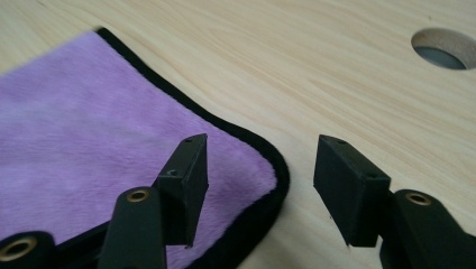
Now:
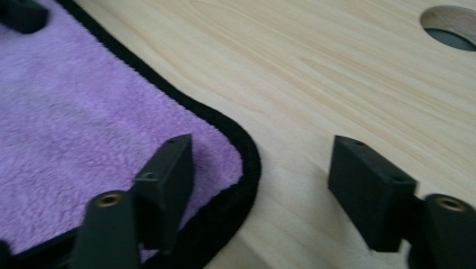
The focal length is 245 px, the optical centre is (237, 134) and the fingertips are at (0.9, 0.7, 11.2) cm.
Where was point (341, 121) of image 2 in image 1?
[348, 135]
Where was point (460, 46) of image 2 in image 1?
[448, 63]
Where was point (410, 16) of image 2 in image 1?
[402, 38]
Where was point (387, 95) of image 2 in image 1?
[386, 112]
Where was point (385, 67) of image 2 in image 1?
[383, 86]
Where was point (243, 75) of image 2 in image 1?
[262, 97]
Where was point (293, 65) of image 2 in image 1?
[304, 87]
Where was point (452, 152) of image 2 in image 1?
[441, 159]
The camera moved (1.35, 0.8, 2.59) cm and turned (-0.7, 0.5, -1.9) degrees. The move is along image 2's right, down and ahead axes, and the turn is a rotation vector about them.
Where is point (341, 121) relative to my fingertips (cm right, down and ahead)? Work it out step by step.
Same point in image 1: (348, 135)
Lens distortion: small
With the camera's turn undone = (348, 135) rotated by (0.7, -0.5, 1.9) degrees = (345, 136)
Disparity in y = 136 - 121 = 15 px
Pixels from centre = 136 - 134 = 2 px
Depth = (focal length * move down - pixels from centre * move ahead) / disparity = (245 * 0.8 - 2 * 2.59) / 15 = (196 - 5.18) / 15 = 190.82 / 15 = 12.7 cm
Right of the camera = (x - centre x) * depth / focal length = (341 - 237) * 12.7 / 245 = 5.4 cm
Down from the camera = (y - centre y) * depth / focal length = (121 - 134) * 12.7 / 245 = -0.7 cm
From the fingertips = (right, down, depth) - fingertips = (5.4, -0.7, 12.7) - (0.9, 0.7, 11.2) = (4.5, -1.4, 1.5) cm
If I closed now, would that point be between the fingertips? no
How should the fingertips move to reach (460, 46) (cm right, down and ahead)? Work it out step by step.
Same point in image 1: (448, 63)
Lens distortion: small
With the camera's turn undone = (448, 63) rotated by (0.7, -0.5, 1.9) degrees = (447, 67)
Disparity in y = 67 - 46 = 21 px
Pixels from centre = 67 - 134 = -67 px
Depth = (focal length * move down - pixels from centre * move ahead) / disparity = (245 * 0.8 - (-67) * 2.59) / 21 = (196 - (-173.53)) / 21 = 369.53 / 21 = 17.6 cm
Right of the camera: about 16.2 cm
Down from the camera: about -6.4 cm
From the fingertips = (right, down, depth) - fingertips = (16.2, -6.4, 17.6) - (0.9, 0.7, 11.2) = (15.3, -7.1, 6.4) cm
If I closed now, would that point be between the fingertips? no
